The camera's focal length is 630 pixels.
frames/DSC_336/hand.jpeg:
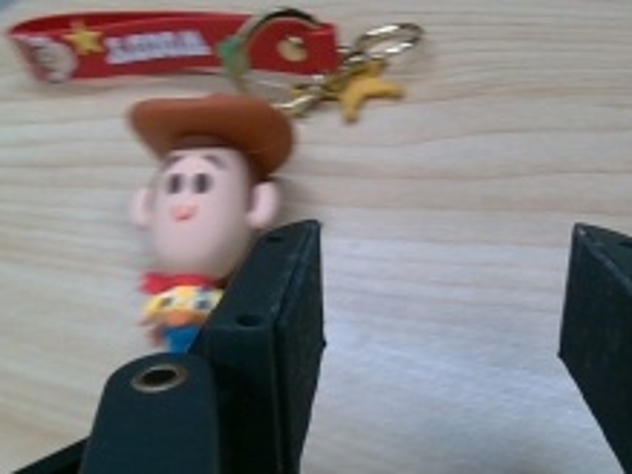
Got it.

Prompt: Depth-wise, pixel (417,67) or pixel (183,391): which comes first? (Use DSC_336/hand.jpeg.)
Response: Pixel (183,391)

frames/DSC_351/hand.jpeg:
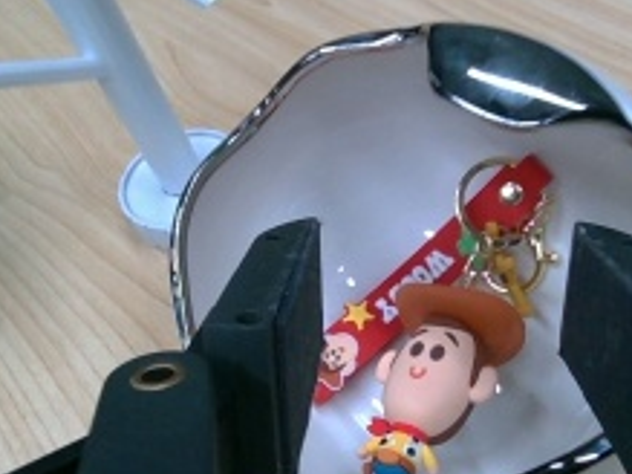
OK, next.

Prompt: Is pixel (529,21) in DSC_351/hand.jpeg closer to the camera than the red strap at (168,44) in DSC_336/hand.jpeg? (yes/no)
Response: No

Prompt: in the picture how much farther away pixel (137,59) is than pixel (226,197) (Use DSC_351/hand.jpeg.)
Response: 4.9 cm

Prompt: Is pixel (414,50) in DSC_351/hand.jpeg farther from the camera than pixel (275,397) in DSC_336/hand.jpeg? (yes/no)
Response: Yes

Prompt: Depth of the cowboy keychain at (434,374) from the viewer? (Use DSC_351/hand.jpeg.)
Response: 17.3 cm

